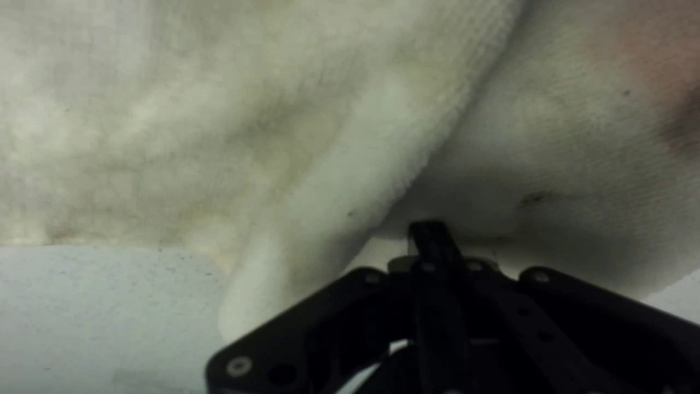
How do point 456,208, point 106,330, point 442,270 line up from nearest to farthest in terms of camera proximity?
point 442,270 < point 456,208 < point 106,330

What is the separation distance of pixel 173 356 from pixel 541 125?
0.300 m

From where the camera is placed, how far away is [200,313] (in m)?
0.237

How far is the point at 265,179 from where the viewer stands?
0.146 metres

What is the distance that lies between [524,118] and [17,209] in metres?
0.187

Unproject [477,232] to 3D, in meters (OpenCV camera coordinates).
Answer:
(0.050, 0.014, 0.161)

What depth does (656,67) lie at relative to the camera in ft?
0.359

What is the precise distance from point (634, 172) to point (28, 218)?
0.221 meters

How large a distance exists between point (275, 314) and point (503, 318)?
98 mm

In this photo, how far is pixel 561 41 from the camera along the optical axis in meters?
0.109

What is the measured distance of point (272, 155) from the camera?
0.139m

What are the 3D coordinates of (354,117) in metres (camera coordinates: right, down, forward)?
(0.001, -0.025, 0.122)

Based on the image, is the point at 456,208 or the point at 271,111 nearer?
the point at 271,111

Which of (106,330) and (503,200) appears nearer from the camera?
(503,200)

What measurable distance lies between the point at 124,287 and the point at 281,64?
0.158 m

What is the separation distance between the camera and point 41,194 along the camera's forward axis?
0.488 feet

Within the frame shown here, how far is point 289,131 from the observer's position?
0.132 metres

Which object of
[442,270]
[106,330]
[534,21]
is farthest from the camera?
[106,330]

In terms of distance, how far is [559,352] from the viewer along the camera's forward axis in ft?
0.270

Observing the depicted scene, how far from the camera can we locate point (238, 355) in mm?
89

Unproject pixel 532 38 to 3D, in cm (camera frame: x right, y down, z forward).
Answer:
(4.9, -4.4, 10.9)

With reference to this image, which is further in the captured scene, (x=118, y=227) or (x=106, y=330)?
(x=106, y=330)

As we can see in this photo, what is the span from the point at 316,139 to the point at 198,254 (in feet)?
0.294
